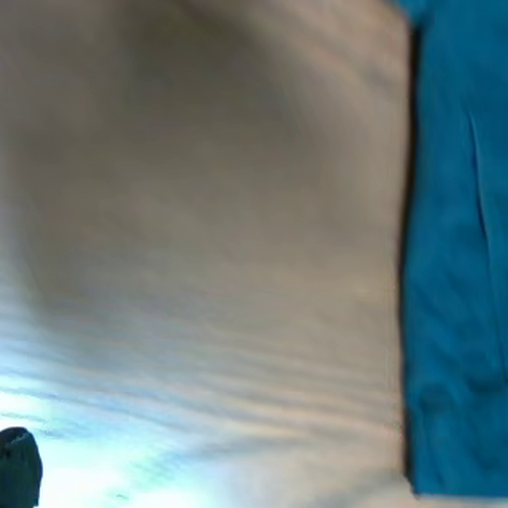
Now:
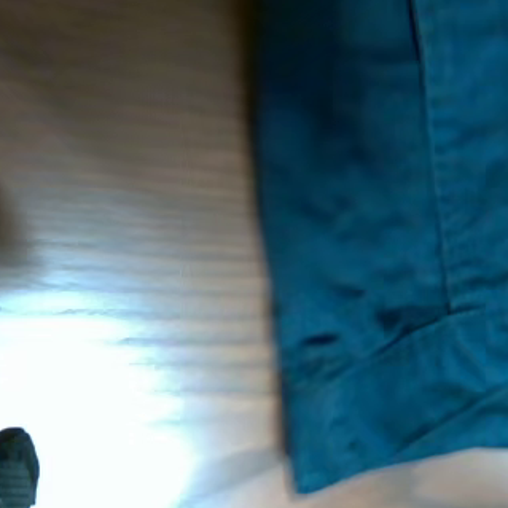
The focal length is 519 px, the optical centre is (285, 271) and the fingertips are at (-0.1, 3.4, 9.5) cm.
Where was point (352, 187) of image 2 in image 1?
[452, 300]
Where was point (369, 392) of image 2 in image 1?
[464, 428]
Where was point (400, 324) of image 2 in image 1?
[480, 388]
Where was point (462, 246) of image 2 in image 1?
out of view
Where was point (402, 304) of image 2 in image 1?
[481, 376]
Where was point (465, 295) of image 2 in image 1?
out of view
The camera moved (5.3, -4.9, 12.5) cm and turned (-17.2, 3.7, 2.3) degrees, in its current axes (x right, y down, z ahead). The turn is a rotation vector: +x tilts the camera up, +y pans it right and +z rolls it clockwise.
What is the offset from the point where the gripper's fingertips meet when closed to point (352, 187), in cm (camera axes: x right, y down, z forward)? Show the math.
Same point in image 1: (452, 300)
Lens distortion: small
With the camera's turn undone = (452, 300) rotated by (17.2, -3.7, -2.3) degrees = (418, 136)
Parallax in x = 418 - 352 = 66 px
Pixels from centre = 418 - 285 = 133 px
Depth = (focal length * move right - pixels from centre * move ahead) / parallax = (519 * 5.3 - 133 * 12.5) / 66 = (2750.7 - 1662.5) / 66 = 1088.2 / 66 = 16.5 cm
Right of the camera = (x - centre x) * depth / focal length = (352 - 285) * 16.5 / 519 = 2.1 cm
Down from the camera = (y - centre y) * depth / focal length = (187 - 271) * 16.5 / 519 = -2.7 cm
From the fingertips = (right, down, depth) - fingertips = (2.1, -2.7, 16.5) - (-0.1, 3.4, 9.5) = (2.2, -6.1, 7.0) cm
Would closing now pinch that exact spot? no
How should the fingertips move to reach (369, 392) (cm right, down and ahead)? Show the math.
Same point in image 1: (464, 428)
Lens distortion: small
With the camera's turn undone = (464, 428) rotated by (17.2, -3.7, -2.3) degrees = (423, 260)
Parallax in y = 260 - 392 = -132 px
Pixels from centre = 260 - 271 = -11 px
Depth = (focal length * move down - pixels from centre * move ahead) / parallax = (519 * (-4.9) - (-11) * 12.5) / (-132) = (-2543.1 - (-137.5)) / (-132) = -2405.6 / (-132) = 18.2 cm
Right of the camera = (x - centre x) * depth / focal length = (369 - 285) * 18.2 / 519 = 2.9 cm
Down from the camera = (y - centre y) * depth / focal length = (392 - 271) * 18.2 / 519 = 4.2 cm
From the fingertips = (right, down, depth) - fingertips = (2.9, 4.2, 18.2) - (-0.1, 3.4, 9.5) = (3.0, 0.8, 8.7) cm
Would closing now pinch that exact spot? no
